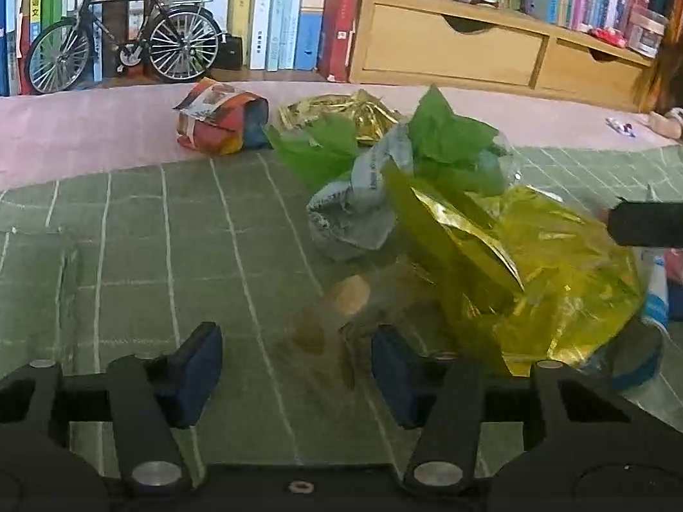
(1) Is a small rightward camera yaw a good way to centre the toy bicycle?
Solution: No
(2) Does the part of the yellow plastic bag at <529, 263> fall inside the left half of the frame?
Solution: No
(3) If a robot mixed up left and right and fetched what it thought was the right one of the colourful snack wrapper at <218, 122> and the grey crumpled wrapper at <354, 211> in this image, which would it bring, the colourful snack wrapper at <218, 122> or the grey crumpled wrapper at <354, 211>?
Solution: The colourful snack wrapper
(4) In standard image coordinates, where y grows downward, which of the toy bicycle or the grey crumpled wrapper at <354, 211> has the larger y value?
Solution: The grey crumpled wrapper
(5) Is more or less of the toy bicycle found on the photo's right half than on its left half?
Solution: Less
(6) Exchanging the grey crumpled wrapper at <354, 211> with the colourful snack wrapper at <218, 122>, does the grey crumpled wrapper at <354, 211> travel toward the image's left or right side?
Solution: Left
